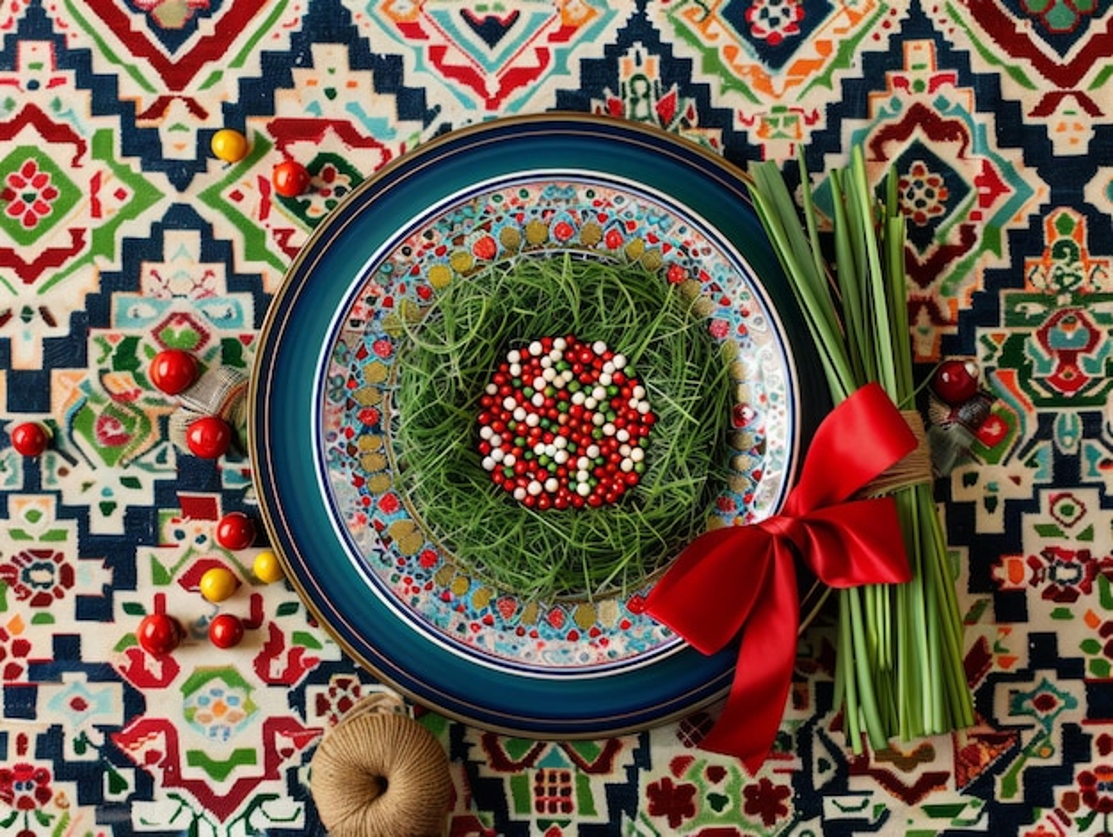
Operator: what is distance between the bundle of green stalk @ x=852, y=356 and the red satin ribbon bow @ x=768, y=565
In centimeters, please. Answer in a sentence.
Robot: The distance of the bundle of green stalk @ x=852, y=356 from the red satin ribbon bow @ x=768, y=565 is about 10.9 cm.
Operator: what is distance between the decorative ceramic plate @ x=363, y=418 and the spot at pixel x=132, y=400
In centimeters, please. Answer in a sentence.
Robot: The distance of the decorative ceramic plate @ x=363, y=418 from the spot at pixel x=132, y=400 is about 12.5 cm.
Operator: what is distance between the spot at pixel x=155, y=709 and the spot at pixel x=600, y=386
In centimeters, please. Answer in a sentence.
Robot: The distance of the spot at pixel x=155, y=709 from the spot at pixel x=600, y=386 is about 27.8 cm.
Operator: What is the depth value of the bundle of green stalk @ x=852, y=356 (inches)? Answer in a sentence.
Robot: Relative to the camera, the bundle of green stalk @ x=852, y=356 sits at a depth of 28.7 in.
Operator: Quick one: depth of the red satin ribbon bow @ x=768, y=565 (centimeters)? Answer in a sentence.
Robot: The red satin ribbon bow @ x=768, y=565 has a depth from the camera of 71.1 cm.
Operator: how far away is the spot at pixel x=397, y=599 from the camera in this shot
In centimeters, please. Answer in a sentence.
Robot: The camera is separated from the spot at pixel x=397, y=599 by 72.8 cm.
